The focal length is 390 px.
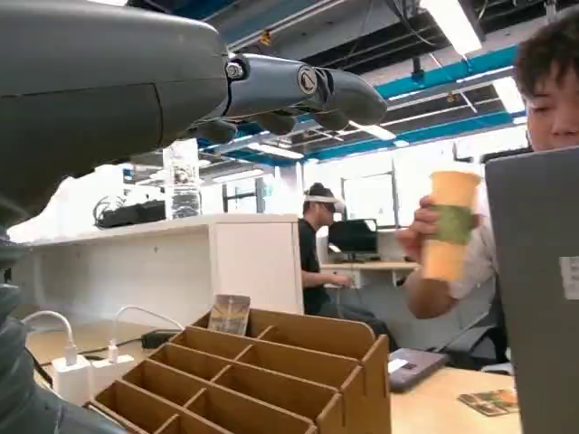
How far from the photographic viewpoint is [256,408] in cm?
24.8

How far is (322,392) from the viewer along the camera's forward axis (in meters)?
0.241

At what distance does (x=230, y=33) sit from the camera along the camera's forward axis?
2785mm

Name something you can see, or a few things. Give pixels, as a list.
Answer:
- box (275, 362)

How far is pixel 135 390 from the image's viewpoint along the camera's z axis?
0.304 meters
